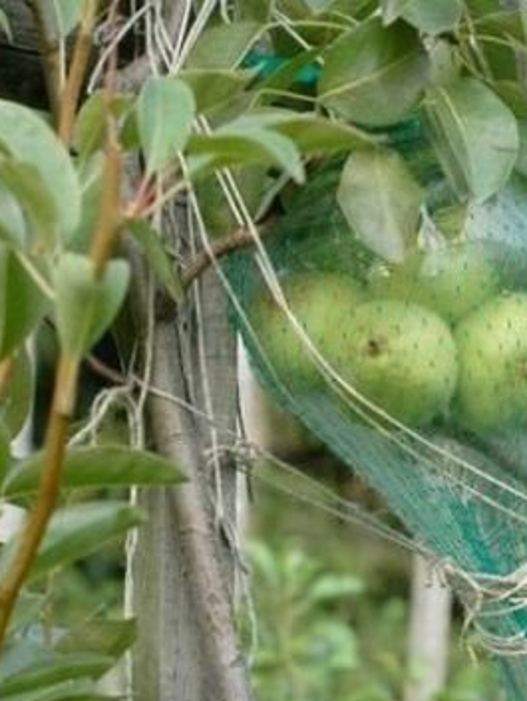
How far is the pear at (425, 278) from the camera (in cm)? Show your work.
Endpoints: (375, 296), (489, 255)
Physical size ≈ 4.9 cm
Apparent size = sqrt((489 - 375)^2 + (296 - 255)^2) = 121 px
Focal length ≈ 6260 px
Distance = focal length * physical size / apparent size = 6260 * 4.9 / 121 = 253.5 cm
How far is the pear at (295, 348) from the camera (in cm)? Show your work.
Endpoints: (307, 273), (307, 389)
Physical size ≈ 4.7 cm
Apparent size = 389 - 273 = 116 px
Distance = focal length * physical size / apparent size = 6260 * 4.7 / 116 = 253.6 cm
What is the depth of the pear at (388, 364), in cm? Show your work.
Endpoints: (403, 301), (403, 424)
Physical size ≈ 5.0 cm
Apparent size = 424 - 301 = 123 px
Distance = focal length * physical size / apparent size = 6260 * 5.0 / 123 = 254.5 cm
